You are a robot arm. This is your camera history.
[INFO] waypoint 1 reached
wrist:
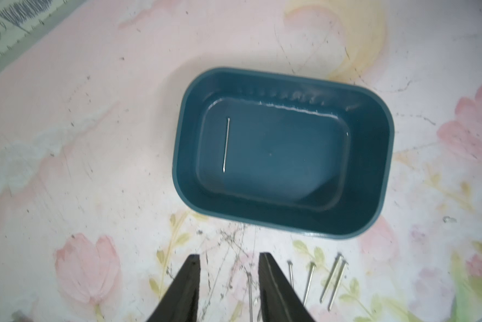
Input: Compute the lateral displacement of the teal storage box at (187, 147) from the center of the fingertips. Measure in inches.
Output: 2.2 to the left
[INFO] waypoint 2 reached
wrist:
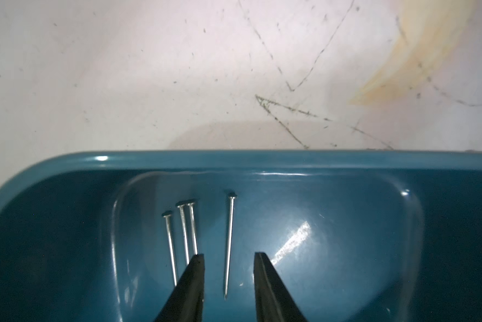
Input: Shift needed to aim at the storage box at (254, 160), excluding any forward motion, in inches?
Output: 0.3 to the right, then 2.4 up
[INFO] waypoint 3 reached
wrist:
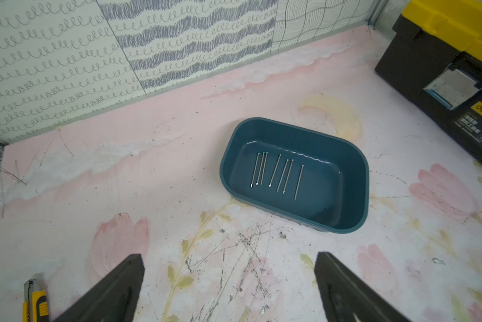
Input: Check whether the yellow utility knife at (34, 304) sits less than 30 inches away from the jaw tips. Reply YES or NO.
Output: YES
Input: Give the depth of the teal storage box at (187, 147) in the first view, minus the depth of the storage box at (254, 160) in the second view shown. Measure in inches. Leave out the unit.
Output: 7.2
